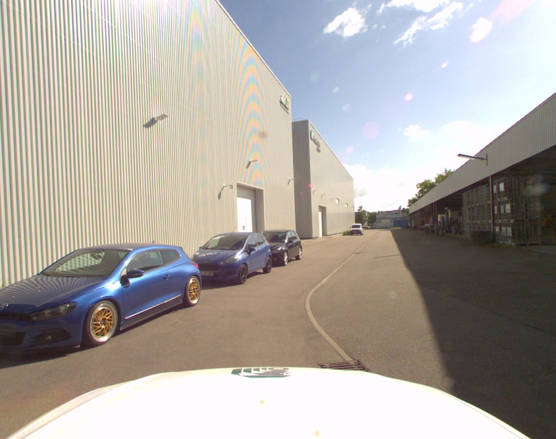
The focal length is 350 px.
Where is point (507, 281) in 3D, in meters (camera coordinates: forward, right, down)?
(8.27, 5.12, 1.39)

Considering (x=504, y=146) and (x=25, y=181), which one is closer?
(x=25, y=181)

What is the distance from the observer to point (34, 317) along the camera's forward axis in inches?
164

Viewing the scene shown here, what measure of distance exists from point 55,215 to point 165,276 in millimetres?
5347

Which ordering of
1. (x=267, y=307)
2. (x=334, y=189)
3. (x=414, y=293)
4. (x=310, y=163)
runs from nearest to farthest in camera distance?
1. (x=267, y=307)
2. (x=414, y=293)
3. (x=310, y=163)
4. (x=334, y=189)

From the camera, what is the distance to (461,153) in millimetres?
21974

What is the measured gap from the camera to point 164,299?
6233 mm

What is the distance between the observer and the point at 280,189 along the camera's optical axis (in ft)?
102

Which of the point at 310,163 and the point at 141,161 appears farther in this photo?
the point at 310,163

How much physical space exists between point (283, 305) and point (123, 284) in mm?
3225

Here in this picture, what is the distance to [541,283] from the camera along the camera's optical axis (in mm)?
7746

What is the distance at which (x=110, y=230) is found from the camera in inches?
450

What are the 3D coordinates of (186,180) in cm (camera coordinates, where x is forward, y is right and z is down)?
(1619, -431, -178)

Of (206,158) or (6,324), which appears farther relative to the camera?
(206,158)

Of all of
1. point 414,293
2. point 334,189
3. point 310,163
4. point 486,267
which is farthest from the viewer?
point 334,189

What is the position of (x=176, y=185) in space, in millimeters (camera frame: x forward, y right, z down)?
(15370, -4529, -1492)

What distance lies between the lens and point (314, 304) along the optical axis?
7279 millimetres

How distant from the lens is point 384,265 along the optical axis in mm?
13253

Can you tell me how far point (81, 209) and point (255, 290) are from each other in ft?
19.5

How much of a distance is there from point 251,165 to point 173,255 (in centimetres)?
1794

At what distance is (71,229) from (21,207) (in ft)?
5.19

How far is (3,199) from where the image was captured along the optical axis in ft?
26.7

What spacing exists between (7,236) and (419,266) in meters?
12.0
